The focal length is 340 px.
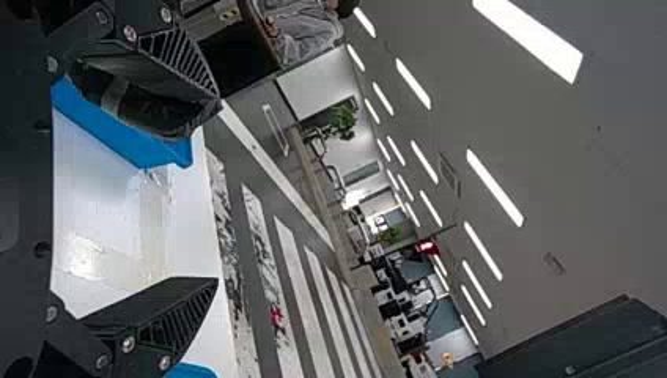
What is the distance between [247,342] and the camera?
2136 mm

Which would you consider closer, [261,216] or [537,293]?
[261,216]

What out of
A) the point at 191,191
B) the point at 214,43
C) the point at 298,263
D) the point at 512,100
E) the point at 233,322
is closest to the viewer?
the point at 191,191

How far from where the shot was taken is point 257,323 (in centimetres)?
237.5

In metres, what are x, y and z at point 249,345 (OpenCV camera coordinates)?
(-0.561, 0.991, 2.130)

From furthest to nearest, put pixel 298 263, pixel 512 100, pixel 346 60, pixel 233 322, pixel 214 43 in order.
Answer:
pixel 346 60 → pixel 298 263 → pixel 512 100 → pixel 233 322 → pixel 214 43

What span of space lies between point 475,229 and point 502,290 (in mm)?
1312

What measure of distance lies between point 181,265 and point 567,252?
157.90 inches

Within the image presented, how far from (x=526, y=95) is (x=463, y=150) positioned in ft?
6.774

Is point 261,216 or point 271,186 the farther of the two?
point 271,186

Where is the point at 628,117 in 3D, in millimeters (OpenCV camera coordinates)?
(1777, -431, 2079)

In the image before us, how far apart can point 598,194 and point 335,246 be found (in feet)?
16.524

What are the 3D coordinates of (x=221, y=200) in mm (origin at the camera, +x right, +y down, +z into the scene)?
(-947, 107, 2745)

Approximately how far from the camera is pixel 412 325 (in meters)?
9.314

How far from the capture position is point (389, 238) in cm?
810.9

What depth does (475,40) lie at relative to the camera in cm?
336.8

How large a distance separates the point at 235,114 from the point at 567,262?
14.124 feet

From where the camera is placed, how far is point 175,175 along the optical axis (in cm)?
64.2

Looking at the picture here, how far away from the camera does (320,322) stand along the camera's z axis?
12.387 ft

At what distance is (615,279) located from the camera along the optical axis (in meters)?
2.924

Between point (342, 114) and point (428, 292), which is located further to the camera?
point (428, 292)

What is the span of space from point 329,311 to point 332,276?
120.2 centimetres

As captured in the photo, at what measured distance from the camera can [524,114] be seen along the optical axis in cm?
313.7
